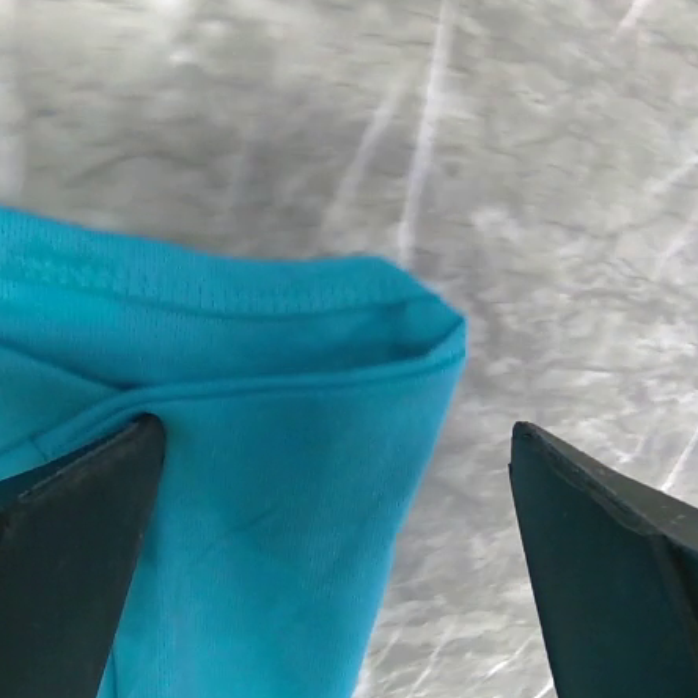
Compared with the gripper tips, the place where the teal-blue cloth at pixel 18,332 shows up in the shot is higher.
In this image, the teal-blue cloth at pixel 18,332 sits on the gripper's left.
